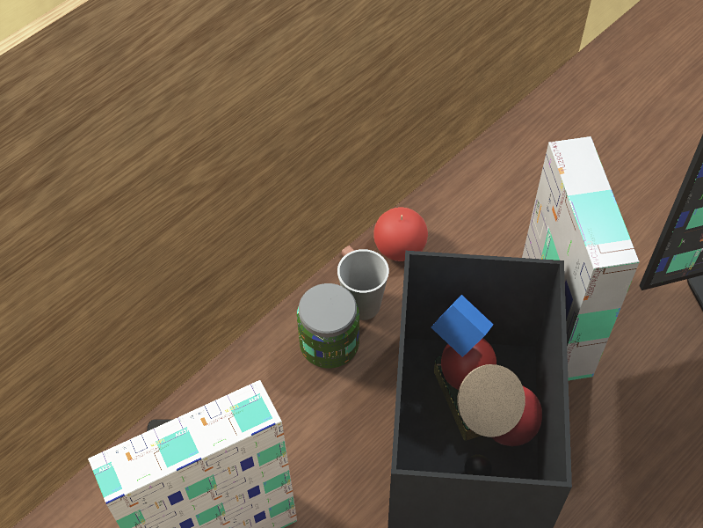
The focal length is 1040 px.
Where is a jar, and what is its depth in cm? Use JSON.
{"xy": [328, 326], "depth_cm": 139.7}
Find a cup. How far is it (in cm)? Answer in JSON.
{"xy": [364, 277], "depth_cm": 151.8}
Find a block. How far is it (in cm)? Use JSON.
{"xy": [462, 326], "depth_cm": 131.5}
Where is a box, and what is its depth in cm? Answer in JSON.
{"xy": [584, 245], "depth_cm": 123.5}
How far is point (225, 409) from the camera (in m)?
1.104
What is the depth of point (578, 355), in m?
1.399
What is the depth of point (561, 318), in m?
1.265
